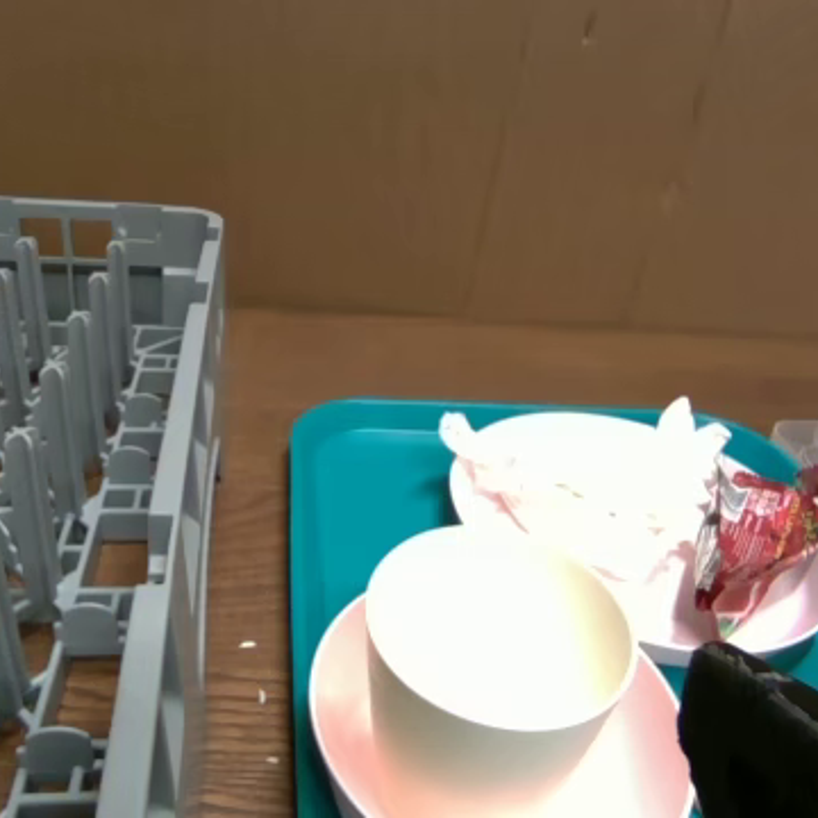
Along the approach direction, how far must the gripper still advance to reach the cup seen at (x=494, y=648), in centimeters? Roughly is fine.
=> 9 centimeters
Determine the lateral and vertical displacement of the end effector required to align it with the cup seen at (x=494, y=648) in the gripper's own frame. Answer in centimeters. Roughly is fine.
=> right 5 centimeters, then down 8 centimeters
